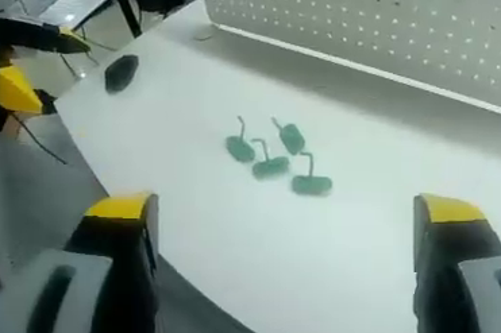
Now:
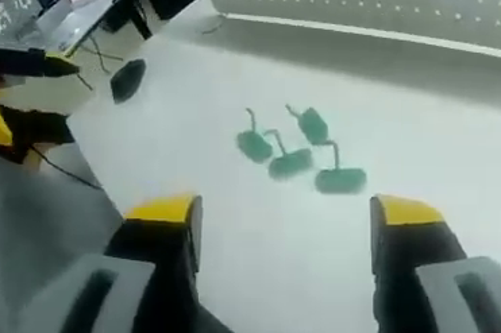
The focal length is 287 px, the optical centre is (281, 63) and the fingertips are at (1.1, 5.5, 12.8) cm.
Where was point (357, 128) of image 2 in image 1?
[331, 145]
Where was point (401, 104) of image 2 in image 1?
[368, 129]
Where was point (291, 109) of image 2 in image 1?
[275, 122]
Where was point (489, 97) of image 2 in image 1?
[444, 133]
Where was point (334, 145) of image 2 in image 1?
[310, 156]
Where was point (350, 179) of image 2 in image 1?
[319, 185]
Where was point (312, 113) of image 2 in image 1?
[293, 128]
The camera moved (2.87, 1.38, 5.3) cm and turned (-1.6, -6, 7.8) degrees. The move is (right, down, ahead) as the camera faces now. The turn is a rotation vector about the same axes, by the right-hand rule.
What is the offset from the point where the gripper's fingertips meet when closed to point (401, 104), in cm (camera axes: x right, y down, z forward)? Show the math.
Match in image 1: (368, 129)
Lens distortion: small
Corrected for the turn = (368, 129) rotated by (1.6, 6, -7.8) degrees = (409, 108)
Disparity in x = 409 - 401 = 8 px, too small to triangulate
Estimated depth ≈ 28.4 cm
Right of the camera ≈ 12.8 cm
Down from the camera ≈ 4.4 cm
From the fingertips = (right, down, depth) - fingertips = (12.8, 4.4, 28.4) - (1.1, 5.5, 12.8) = (11.7, -1.1, 15.6) cm
Between the fingers? no
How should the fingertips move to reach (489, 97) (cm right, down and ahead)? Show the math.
Match in image 1: (444, 133)
Lens distortion: too large to triangulate
Estimated depth ≈ 24.6 cm
Right of the camera ≈ 22.2 cm
Down from the camera ≈ 3.7 cm
From the fingertips = (right, down, depth) - fingertips = (22.2, 3.7, 24.6) - (1.1, 5.5, 12.8) = (21.1, -1.8, 11.8) cm
Between the fingers? no
